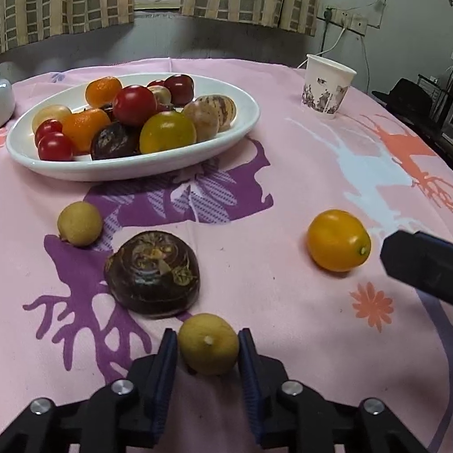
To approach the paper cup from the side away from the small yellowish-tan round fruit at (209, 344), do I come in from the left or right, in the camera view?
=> right
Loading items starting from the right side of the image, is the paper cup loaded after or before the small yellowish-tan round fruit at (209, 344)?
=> before
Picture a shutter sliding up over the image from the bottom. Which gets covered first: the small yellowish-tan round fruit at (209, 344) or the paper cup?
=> the small yellowish-tan round fruit
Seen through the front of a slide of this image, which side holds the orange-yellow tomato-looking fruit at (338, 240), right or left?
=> right
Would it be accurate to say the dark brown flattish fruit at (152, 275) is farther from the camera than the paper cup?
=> no
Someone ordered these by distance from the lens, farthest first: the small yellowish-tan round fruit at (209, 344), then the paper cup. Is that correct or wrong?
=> wrong
